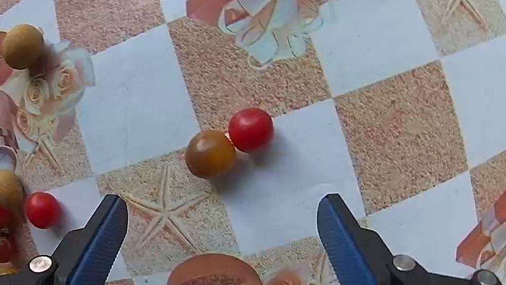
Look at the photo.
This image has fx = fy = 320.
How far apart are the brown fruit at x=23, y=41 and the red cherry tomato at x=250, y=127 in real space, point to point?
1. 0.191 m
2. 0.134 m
2. 0.134 m
